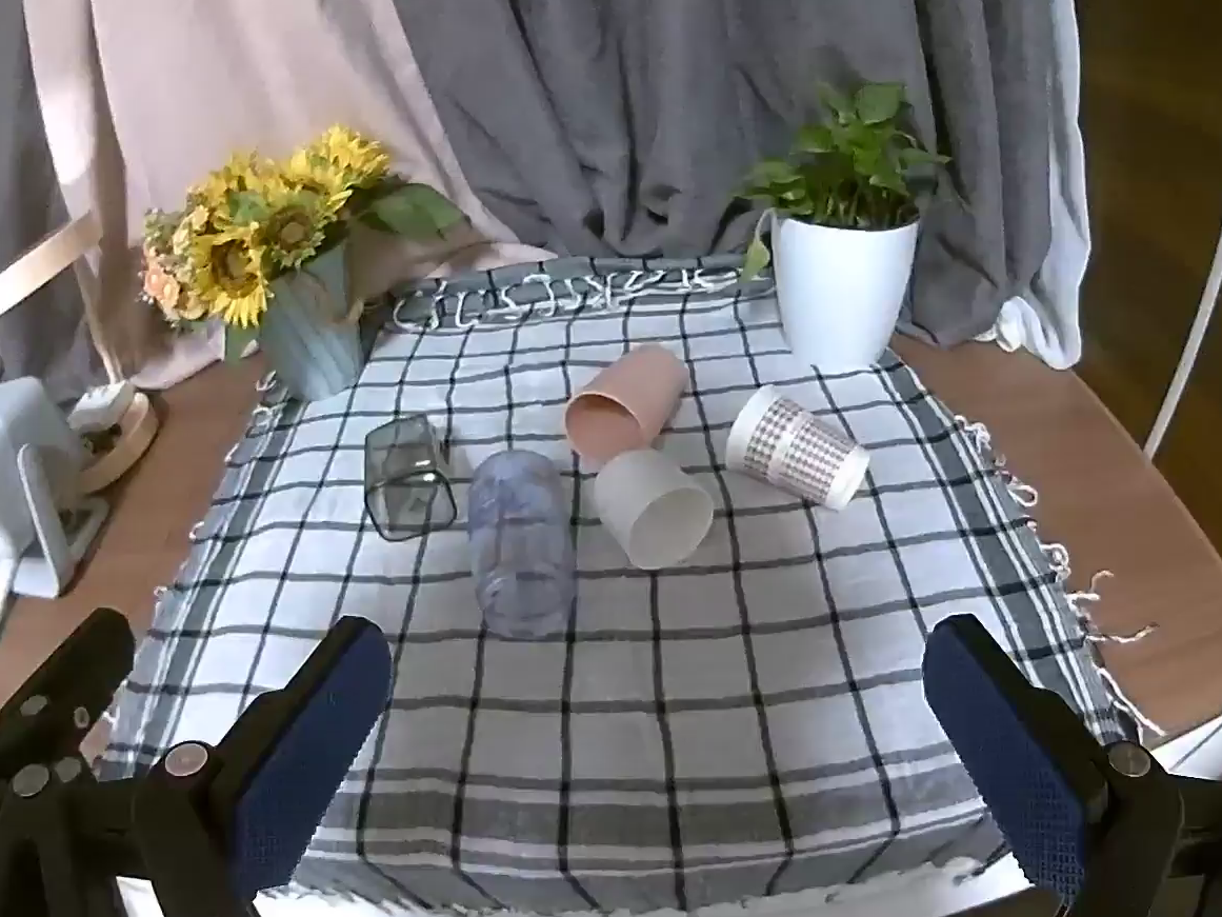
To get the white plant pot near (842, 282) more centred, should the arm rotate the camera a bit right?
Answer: yes
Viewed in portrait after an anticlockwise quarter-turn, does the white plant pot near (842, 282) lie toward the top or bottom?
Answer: top
